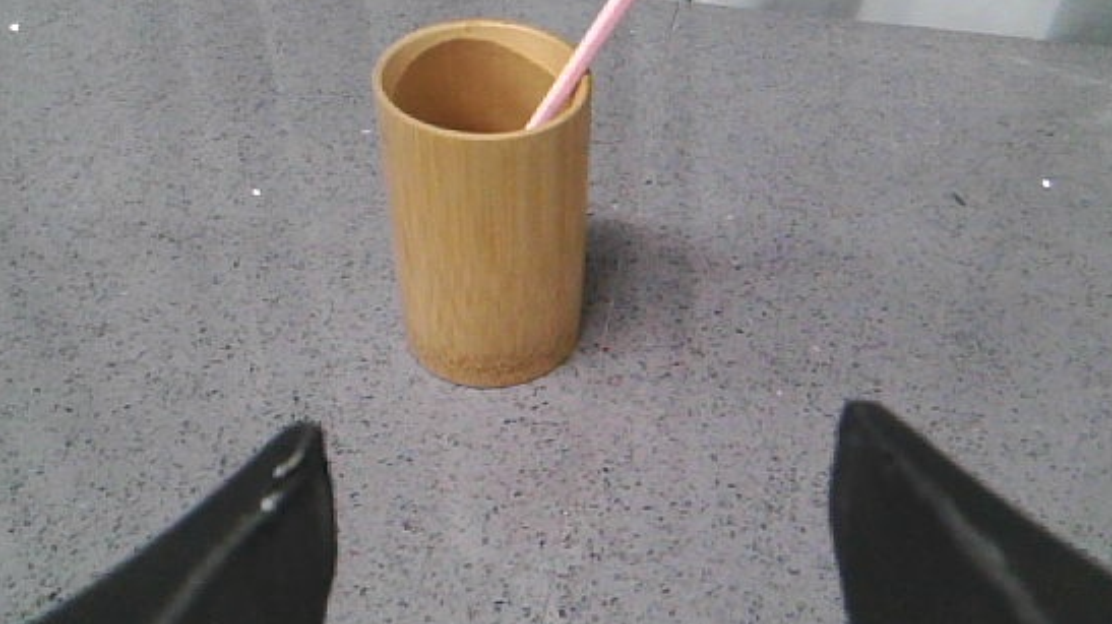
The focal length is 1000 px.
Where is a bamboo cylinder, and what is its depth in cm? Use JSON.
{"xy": [484, 192], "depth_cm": 34.3}
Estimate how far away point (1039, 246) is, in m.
0.502
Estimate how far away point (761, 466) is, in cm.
39.2
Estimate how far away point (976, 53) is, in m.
0.648
